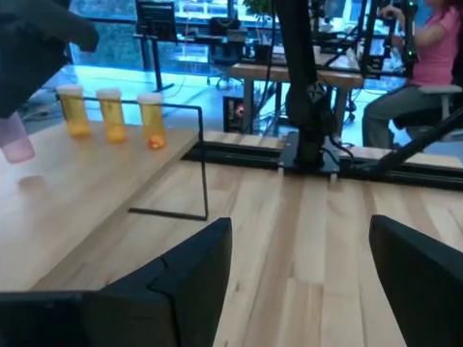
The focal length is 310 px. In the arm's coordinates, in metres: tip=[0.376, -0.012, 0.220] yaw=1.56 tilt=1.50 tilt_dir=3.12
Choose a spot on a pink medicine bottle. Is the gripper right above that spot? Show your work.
Pink medicine bottle: pixel (10, 134)
Where the gripper would land: below the image
Offset right in the image ≈ -0.247 m
Offset up in the image ≈ 0.181 m
Image right, in the arm's axes = (cos(yaw), sin(yaw)) = (cos(1.56), sin(1.56)) = (0.011, 1.000)
Image up, in the arm's axes = (-sin(yaw), cos(yaw)) = (-1.000, 0.011)
Move = offset right × image right + offset up × image up = -0.247 × (0.011, 1.000) + 0.181 × (-1.000, 0.011) = (-0.184, -0.245) m
Target = tip + move = (0.376, -0.012) + (-0.184, -0.245) = (0.192, -0.257) m
Length of the move = √((-0.184)² + (-0.245)²) = 0.306 m
Lined up (within 0.02 m)? 0.306 ≥ 0.02, so no
